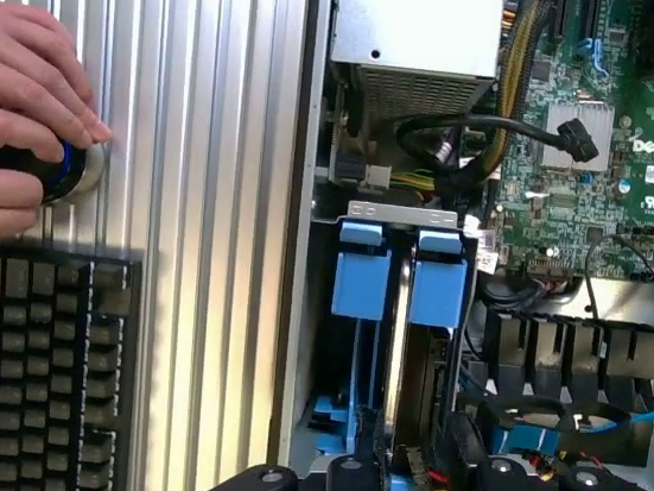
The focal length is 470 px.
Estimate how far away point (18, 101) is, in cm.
26.6
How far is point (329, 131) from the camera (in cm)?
20.5
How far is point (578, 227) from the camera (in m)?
0.324
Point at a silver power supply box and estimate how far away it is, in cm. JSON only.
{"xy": [418, 24], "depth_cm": 17.3}
